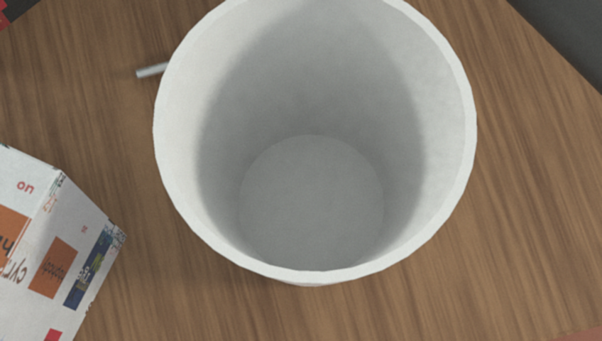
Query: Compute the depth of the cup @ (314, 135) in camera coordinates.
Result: Around 0.33 m
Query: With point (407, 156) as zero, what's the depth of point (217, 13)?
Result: Around -0.05 m
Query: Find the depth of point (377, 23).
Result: Around 0.25 m
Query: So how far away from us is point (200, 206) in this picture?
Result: Around 0.25 m
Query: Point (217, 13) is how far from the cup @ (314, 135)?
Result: Around 0.10 m
